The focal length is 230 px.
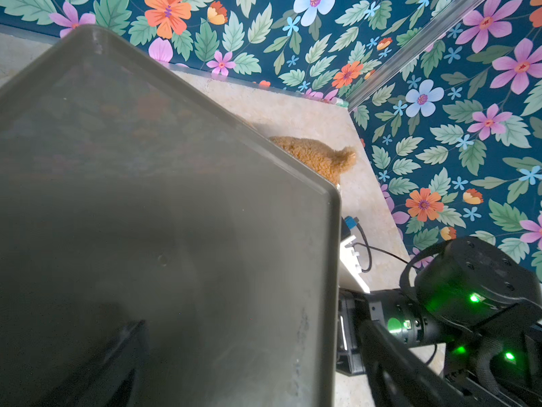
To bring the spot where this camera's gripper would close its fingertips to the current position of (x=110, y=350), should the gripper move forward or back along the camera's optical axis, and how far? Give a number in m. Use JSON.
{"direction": "back", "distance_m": 0.022}

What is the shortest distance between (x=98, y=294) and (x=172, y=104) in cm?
10.1

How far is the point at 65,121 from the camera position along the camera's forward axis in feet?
0.331

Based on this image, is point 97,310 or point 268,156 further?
point 268,156

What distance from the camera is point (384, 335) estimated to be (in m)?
0.084

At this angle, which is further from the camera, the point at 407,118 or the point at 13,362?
the point at 407,118

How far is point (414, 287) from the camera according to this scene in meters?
0.221

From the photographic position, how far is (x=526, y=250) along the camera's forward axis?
53.3cm

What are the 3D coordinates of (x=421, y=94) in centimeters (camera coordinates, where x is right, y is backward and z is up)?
(40.6, -64.0, 27.7)

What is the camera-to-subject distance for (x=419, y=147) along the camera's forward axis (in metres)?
0.658

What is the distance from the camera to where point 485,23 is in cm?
54.0

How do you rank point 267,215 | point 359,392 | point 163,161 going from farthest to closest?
point 359,392
point 267,215
point 163,161

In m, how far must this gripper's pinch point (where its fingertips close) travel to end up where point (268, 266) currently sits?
0.045

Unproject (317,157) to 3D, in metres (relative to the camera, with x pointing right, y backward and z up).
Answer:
(0.066, -0.333, 0.062)

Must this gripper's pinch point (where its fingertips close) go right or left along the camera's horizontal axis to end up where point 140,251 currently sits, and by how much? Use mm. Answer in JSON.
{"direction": "left", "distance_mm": 55}

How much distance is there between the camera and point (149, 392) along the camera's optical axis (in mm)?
89

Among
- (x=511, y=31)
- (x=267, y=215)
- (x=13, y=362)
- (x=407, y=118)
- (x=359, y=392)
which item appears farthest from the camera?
(x=407, y=118)

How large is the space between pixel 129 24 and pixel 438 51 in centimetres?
70.6

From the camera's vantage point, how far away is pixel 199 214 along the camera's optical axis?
12.3 cm

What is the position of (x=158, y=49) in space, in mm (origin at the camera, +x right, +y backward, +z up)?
(-211, -413, 270)

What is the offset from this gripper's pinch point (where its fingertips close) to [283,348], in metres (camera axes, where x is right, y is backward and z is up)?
(0.012, -0.032, -0.025)

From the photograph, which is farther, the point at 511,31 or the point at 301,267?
the point at 511,31

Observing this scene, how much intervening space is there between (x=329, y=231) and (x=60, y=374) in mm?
160

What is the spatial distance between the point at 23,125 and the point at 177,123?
0.066m

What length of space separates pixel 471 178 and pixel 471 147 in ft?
0.235

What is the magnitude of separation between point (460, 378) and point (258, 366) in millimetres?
194

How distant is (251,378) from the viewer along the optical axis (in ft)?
0.368
